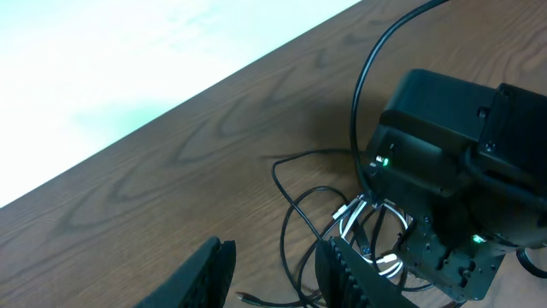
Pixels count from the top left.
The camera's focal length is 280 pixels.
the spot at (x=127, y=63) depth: 41.7 cm
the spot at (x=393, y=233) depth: 39.7 cm
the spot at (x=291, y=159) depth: 46.3 cm
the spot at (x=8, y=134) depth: 38.8 cm
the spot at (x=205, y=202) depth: 44.1 cm
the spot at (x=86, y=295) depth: 39.1 cm
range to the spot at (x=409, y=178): 17.0 cm
